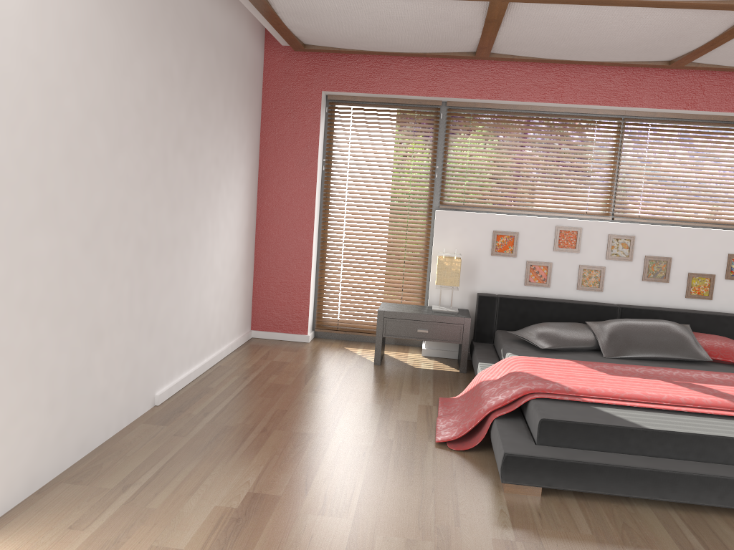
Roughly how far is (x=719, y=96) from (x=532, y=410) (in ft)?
10.9

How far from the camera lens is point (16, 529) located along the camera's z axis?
225cm

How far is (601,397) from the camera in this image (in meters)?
3.19

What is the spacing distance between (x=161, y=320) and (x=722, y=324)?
4.02 m

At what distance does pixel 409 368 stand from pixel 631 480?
225 centimetres

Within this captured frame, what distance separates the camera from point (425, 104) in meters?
5.28

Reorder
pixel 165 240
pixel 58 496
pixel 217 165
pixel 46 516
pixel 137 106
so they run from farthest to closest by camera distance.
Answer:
pixel 217 165 > pixel 165 240 > pixel 137 106 > pixel 58 496 > pixel 46 516

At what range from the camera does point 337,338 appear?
18.4 feet

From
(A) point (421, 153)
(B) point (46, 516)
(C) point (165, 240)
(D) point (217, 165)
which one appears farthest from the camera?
(A) point (421, 153)

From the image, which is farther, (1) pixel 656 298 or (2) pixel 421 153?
(2) pixel 421 153

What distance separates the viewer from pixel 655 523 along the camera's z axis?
262cm

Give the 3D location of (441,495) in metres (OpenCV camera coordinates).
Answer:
(0.32, 0.95, 2.74)

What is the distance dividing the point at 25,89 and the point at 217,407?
2.01 metres

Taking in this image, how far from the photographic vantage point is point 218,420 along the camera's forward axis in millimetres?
3445

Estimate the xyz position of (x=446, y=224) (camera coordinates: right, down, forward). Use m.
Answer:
(0.64, -0.41, 5.11)

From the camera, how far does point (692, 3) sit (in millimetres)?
3276

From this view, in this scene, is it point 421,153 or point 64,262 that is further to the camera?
point 421,153

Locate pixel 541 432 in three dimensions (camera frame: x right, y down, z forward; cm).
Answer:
(79, 72, 289)

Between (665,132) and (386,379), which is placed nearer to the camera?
(386,379)

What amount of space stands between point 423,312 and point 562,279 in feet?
3.87

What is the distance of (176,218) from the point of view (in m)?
3.71

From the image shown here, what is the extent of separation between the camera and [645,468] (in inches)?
107

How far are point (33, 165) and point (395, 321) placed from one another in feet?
9.66
